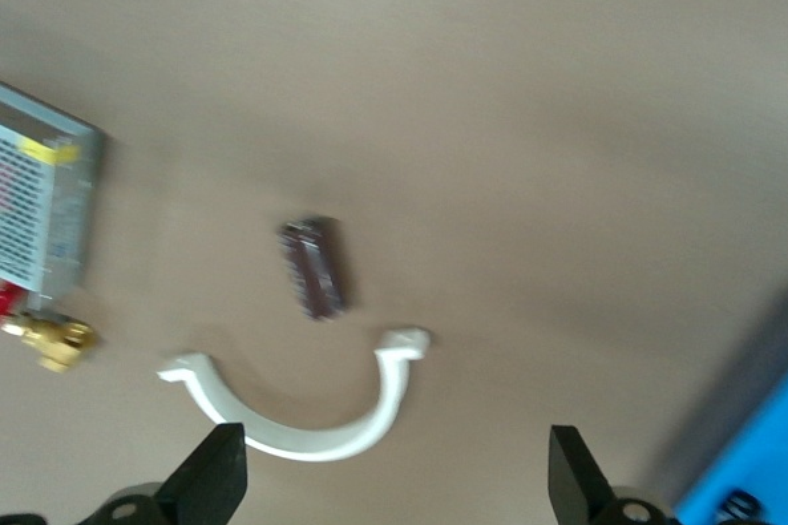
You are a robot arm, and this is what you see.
Prompt: Quick one: gripper-relative move to the tray at pixel <784, 452>, all three components? Answer in a sentence.
Response: For the tool tip to get to the tray at pixel <784, 452>, move it 249 millimeters to the right, 84 millimeters down and 174 millimeters forward.

Prompt: distance from fingertips to the white curved clip at pixel <308, 444>? Reply in plain English.
Response: Distance from the fingertips to the white curved clip at pixel <308, 444>: 254 millimeters.

Prompt: Would you say the brass fitting at pixel <47, 340> is left or right of the gripper? Answer in a sentence.
Response: The side of the gripper that the brass fitting at pixel <47, 340> is on is the left.

Prompt: Is the brass fitting at pixel <47, 340> still farther away than 300 millimeters along the line the tool tip is pointing?
Response: No

